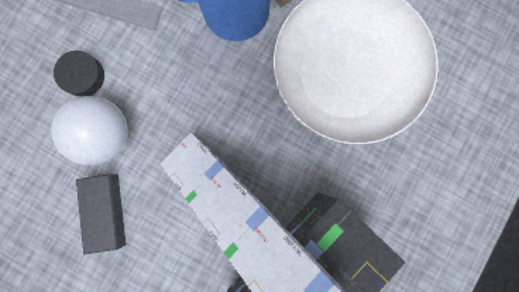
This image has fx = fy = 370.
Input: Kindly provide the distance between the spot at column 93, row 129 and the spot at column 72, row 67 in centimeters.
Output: 9.4 centimetres.
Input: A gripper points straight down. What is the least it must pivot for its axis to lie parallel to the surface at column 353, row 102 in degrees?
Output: 90 degrees.
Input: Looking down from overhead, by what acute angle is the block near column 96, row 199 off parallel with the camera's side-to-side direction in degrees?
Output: 82 degrees.
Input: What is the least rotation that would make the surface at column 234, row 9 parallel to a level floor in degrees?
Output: 90 degrees.
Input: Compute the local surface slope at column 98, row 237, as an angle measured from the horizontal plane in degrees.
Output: 0 degrees.
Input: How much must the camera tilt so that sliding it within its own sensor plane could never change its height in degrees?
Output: 4 degrees.
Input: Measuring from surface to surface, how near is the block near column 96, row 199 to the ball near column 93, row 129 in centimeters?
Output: 1.2 centimetres.
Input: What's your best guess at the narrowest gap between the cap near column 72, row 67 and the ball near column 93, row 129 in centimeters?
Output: 1.4 centimetres.
